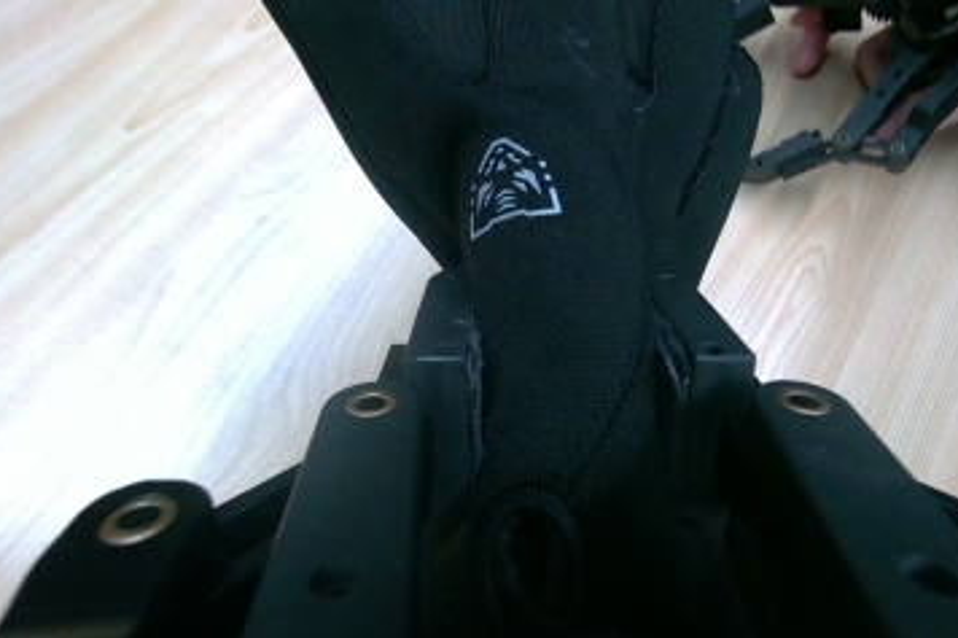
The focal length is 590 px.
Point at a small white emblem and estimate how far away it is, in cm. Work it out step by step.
Position in the image: (509, 189)
Edges: (470, 194), (550, 170)
Span in the image = √((550 − 470)² + (194 − 170)²) = 84 px
Physical span ≈ 1.4 cm
Distance from the camera = focal length × physical span ÷ span in the image = 590 × 1.4 ÷ 84 = 9.8 cm
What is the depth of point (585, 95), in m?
0.10
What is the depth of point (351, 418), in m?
0.07
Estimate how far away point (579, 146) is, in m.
0.10
